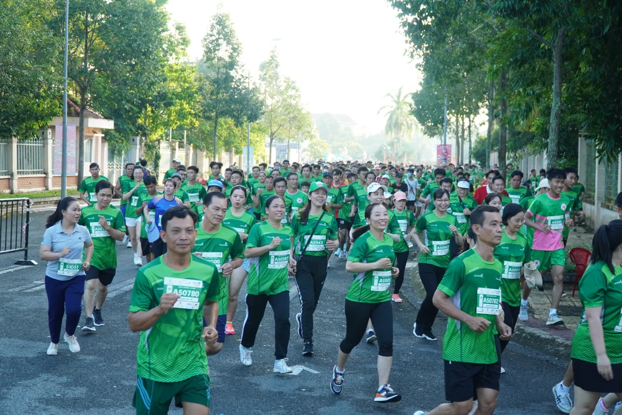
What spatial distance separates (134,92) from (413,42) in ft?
58.6

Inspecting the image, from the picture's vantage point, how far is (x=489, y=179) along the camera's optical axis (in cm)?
1480

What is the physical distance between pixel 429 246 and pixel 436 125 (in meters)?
46.9

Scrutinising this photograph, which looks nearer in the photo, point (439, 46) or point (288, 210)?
point (288, 210)

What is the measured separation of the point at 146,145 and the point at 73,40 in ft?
51.4

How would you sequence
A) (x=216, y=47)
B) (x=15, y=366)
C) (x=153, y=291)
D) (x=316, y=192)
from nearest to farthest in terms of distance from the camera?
(x=153, y=291)
(x=15, y=366)
(x=316, y=192)
(x=216, y=47)

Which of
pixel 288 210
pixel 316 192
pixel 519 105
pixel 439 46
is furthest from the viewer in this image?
pixel 439 46

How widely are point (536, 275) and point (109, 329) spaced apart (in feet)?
16.3

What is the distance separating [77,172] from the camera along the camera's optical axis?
38.4 metres

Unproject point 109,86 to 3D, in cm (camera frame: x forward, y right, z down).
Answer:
(3397, -953, -574)

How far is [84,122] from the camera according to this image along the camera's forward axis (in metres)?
34.9

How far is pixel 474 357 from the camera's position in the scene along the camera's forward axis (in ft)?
15.4

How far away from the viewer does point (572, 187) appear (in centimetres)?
1146

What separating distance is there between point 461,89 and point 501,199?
98.2ft

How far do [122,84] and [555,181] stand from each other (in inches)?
1070

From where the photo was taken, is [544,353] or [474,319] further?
[544,353]

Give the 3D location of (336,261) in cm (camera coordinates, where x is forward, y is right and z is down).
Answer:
(1528, 55, 114)

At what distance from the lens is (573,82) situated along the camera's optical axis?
13508 mm

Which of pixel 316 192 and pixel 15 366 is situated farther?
pixel 316 192

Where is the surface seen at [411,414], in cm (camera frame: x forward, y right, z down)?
(598, 83, 172)

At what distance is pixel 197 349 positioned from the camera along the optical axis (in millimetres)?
4266

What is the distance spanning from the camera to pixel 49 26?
2916 centimetres

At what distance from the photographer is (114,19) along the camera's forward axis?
3014 cm
